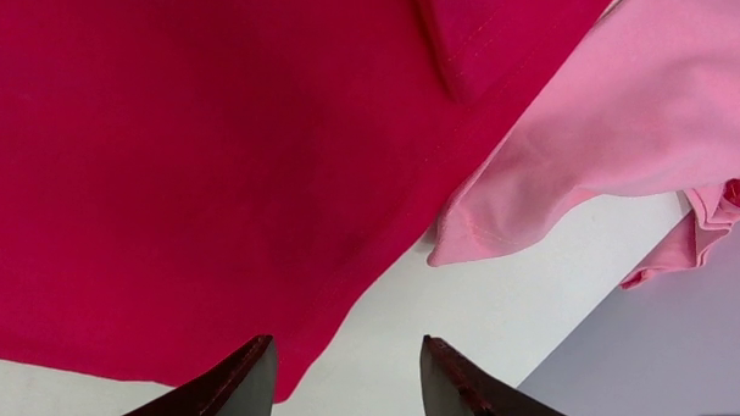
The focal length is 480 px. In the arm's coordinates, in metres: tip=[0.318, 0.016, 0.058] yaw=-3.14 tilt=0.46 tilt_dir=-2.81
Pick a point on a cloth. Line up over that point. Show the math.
Cloth: pixel (635, 117)
Going straight down, the gripper lands at: (285, 249)
Error right in the image ≈ 0.146 m
Error up in the image ≈ 0.034 m
Image right, in the arm's axes = (cos(yaw), sin(yaw)) = (cos(-3.14), sin(-3.14)) = (-1.000, -0.002)
Image up, in the arm's axes = (-sin(yaw), cos(yaw)) = (0.002, -1.000)
Move = error right × image right + error up × image up = 0.146 × (-1.000, -0.002) + 0.034 × (0.002, -1.000) = (-0.146, -0.034) m
New position = tip + move = (0.318, 0.016) + (-0.146, -0.034) = (0.172, -0.018) m
Length of the move = √((-0.146)² + (-0.034)²) = 0.150 m
Lined up before moving (within 0.02 m)? 0.150 ≥ 0.02, so no
